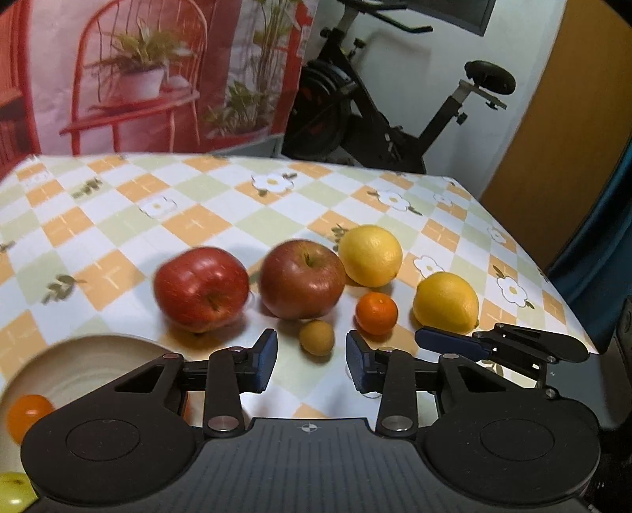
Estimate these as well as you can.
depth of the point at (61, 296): 19 centimeters
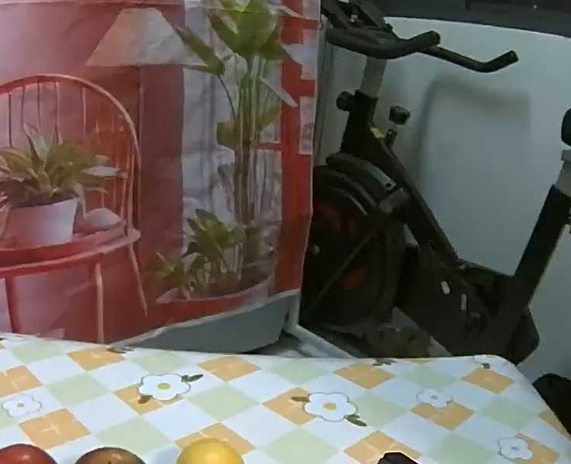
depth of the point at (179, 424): 54 centimeters
